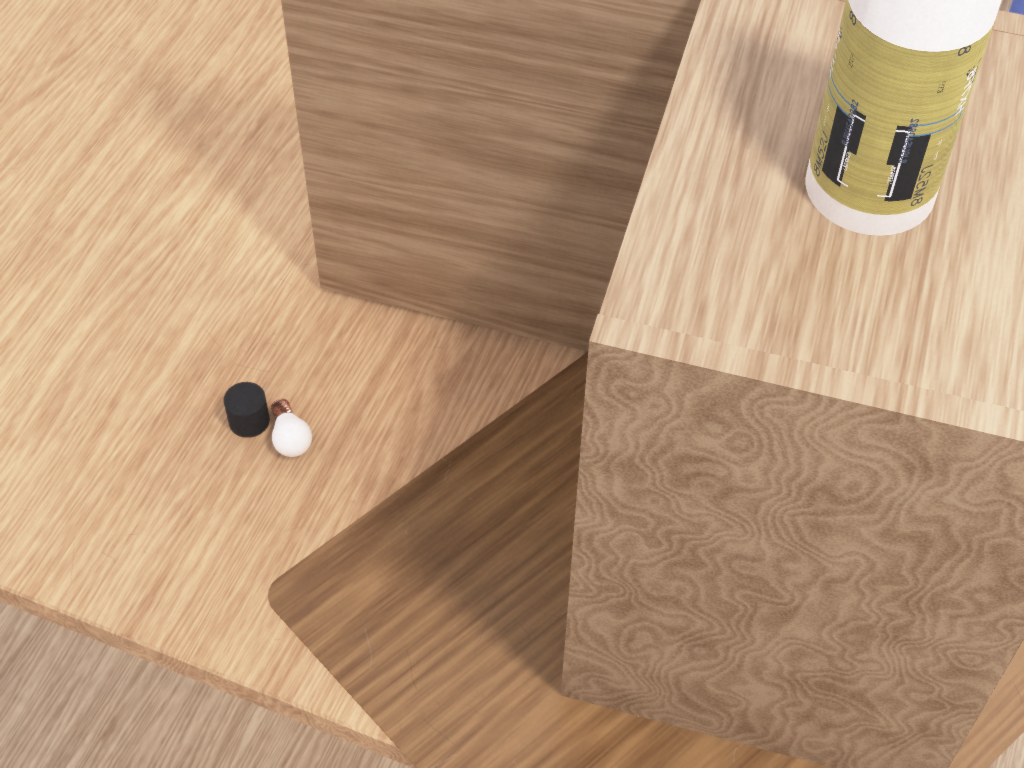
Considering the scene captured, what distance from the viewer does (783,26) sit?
873 millimetres

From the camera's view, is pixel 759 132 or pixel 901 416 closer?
pixel 901 416

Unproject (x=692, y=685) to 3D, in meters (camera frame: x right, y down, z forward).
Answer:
(0.112, 0.187, 0.990)

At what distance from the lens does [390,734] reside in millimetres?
1037

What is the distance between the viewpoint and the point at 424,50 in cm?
101.7

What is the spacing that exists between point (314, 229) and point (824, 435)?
551 mm

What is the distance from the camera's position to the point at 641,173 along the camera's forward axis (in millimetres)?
1049

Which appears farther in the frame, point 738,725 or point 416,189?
point 416,189

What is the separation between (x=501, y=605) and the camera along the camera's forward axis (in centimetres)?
109.3

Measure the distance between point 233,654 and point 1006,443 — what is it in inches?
22.14

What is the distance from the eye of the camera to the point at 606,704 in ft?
3.43

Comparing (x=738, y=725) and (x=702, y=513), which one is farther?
(x=738, y=725)

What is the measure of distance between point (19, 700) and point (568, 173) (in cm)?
131.7

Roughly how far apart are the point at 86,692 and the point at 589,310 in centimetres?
116.8

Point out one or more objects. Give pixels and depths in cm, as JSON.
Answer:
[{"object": "cap", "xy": [246, 409], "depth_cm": 115.4}]

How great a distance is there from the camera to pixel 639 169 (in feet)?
3.43

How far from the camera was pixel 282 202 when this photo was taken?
4.301ft

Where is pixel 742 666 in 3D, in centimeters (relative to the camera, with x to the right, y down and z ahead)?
(13.7, 16.8, 95.2)
